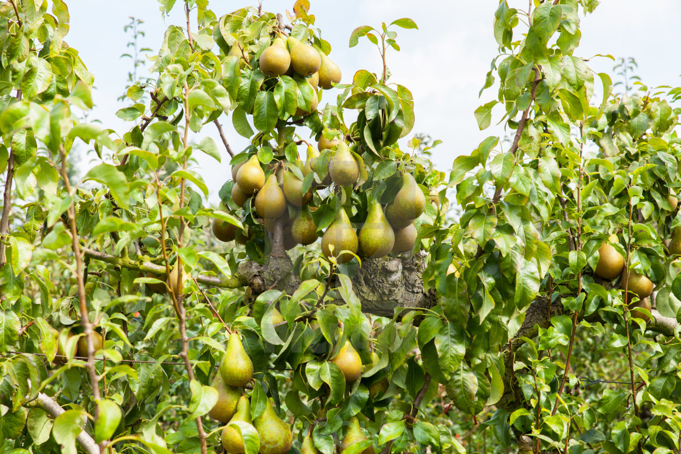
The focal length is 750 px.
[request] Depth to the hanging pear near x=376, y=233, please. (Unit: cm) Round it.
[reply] The hanging pear near x=376, y=233 sits about 144 cm away.
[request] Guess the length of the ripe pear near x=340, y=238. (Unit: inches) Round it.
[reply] 4 in end to end.
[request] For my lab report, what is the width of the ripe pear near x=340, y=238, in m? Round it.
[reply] It's about 0.07 m across.
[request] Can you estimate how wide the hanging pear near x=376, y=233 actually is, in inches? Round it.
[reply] Just about 3 in.
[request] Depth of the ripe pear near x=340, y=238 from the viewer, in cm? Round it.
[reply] Roughly 143 cm.
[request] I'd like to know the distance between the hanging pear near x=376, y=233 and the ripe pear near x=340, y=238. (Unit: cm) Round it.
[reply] About 7 cm, straight-line.
